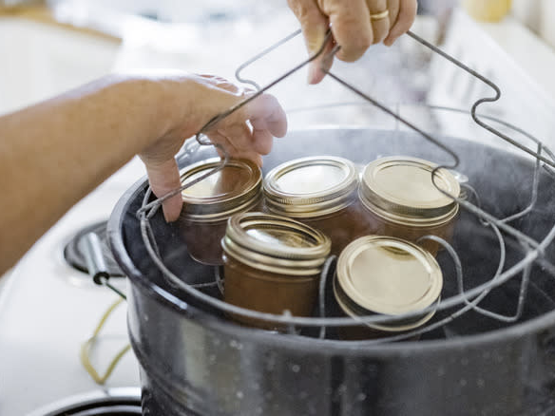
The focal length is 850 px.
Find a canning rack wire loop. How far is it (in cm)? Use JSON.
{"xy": [471, 208], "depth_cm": 57.7}
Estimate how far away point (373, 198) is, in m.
0.695
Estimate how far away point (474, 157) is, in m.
0.803
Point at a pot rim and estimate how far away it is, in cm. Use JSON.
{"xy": [377, 349], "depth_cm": 51.4}
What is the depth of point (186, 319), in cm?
54.2
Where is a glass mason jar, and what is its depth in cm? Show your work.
Location: (272, 266)
Opposite edges: (258, 213), (281, 329)
Span in the image = sqrt((281 - 258)^2 + (329 - 213)^2) = 118 px
True span ≈ 8.5 cm
Depth = focal length * true span / span in the image = 850 * 8.5 / 118 = 61.2 cm
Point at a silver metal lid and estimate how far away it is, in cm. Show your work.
Location: (276, 244)
Opposite edges: (226, 233), (328, 255)
Span in the image = sqrt((328 - 226)^2 + (255 - 233)^2) = 104 px
True span ≈ 7.5 cm
Depth = focal length * true span / span in the image = 850 * 7.5 / 104 = 61.3 cm
